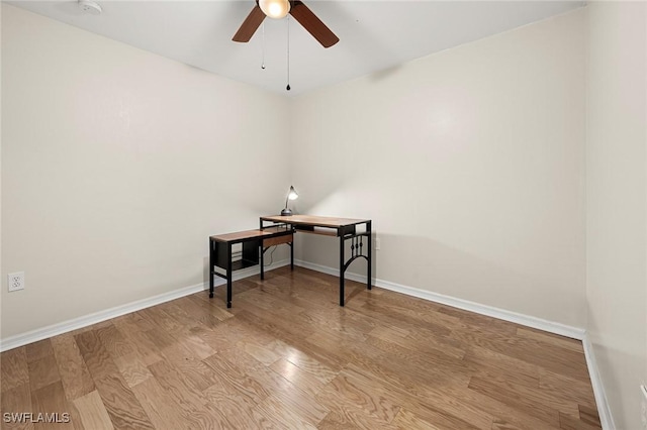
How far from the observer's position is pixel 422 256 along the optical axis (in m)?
2.57

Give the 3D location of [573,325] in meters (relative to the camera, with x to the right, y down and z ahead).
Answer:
(1.74, 0.77, 1.87)

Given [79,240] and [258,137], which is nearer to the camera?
[79,240]

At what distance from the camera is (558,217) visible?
190cm

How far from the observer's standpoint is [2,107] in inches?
68.4

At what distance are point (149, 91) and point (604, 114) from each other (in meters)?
3.14

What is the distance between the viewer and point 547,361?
1.61 meters

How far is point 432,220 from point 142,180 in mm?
2621

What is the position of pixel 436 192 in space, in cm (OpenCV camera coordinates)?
(103, -21, 245)

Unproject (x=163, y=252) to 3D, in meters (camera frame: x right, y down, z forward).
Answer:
(-1.49, 0.35, 2.51)

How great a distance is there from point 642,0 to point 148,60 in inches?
119

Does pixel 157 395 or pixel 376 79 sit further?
pixel 376 79

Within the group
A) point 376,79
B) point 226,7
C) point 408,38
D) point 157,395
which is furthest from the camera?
point 376,79

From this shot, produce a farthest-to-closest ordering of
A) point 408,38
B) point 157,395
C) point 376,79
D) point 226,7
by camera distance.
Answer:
1. point 376,79
2. point 408,38
3. point 226,7
4. point 157,395

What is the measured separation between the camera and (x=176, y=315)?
2.24 m

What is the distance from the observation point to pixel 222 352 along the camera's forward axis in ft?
5.64

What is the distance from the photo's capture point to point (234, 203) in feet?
10.0

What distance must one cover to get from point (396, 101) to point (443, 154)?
0.73 metres

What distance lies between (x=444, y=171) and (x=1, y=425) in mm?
3062

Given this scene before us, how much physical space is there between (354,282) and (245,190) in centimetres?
165

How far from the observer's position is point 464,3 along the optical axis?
1754 millimetres

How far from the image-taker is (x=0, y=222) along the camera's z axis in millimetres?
1746

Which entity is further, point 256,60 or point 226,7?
point 256,60
